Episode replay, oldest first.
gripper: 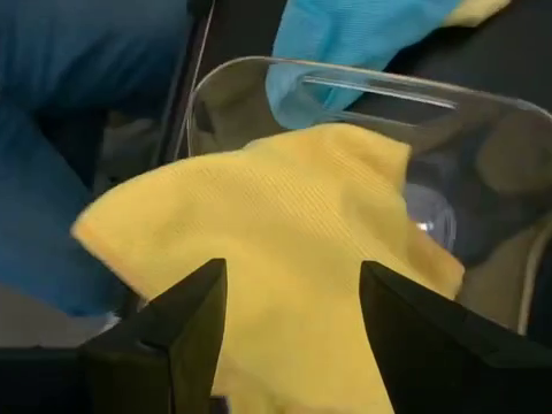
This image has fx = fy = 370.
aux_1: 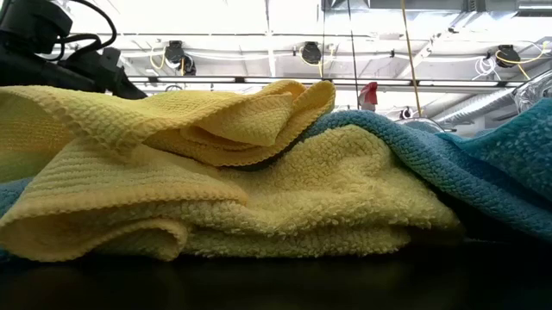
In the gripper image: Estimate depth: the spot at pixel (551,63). 27.0 cm
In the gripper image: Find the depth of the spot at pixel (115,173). 114.1 cm
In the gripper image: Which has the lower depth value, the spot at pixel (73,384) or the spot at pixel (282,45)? the spot at pixel (73,384)
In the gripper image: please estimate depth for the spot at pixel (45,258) 55.2 cm
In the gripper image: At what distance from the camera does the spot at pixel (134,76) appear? 73.7 cm
